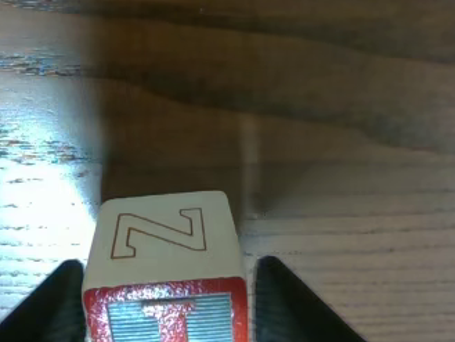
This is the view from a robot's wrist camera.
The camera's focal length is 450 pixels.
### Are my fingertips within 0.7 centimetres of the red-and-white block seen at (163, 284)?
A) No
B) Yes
A

